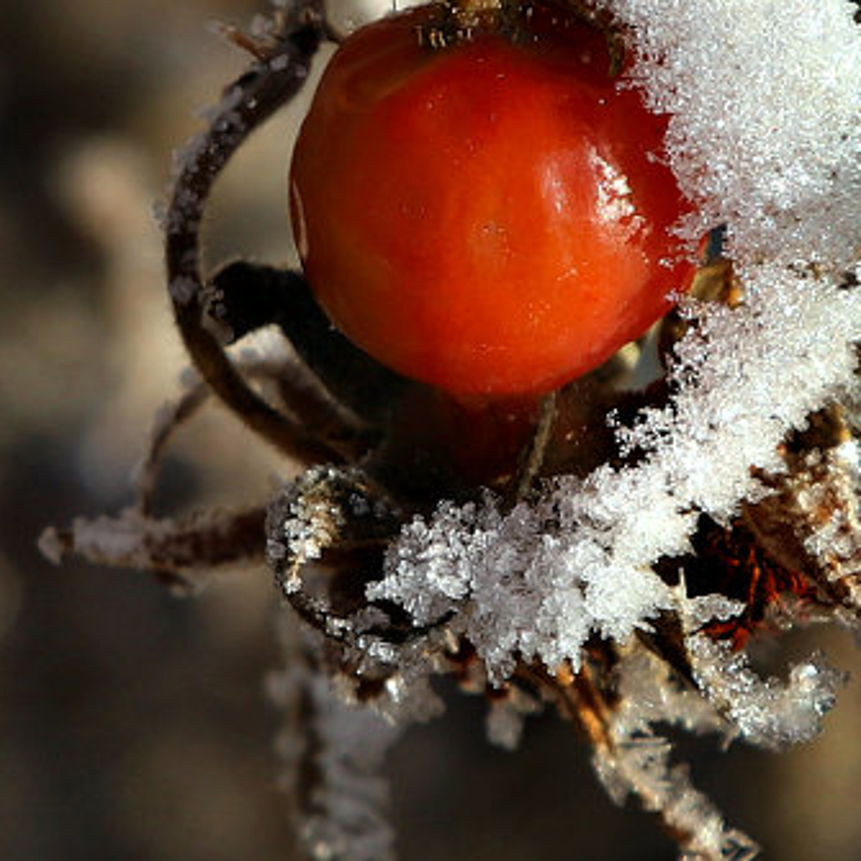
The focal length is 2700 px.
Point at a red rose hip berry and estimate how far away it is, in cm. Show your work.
Position in the image: (487, 206)
Edge pixels: (317, 88), (661, 314)
Span in pixels = sqrt((661 - 317)^2 + (314 - 88)^2) = 412 px
Actual span ≈ 1.5 cm
Distance from the camera = focal length * actual span / span in pixels = 2700 * 1.5 / 412 = 9.8 cm
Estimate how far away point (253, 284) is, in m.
0.106
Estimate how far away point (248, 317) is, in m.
0.106
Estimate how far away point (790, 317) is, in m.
0.100
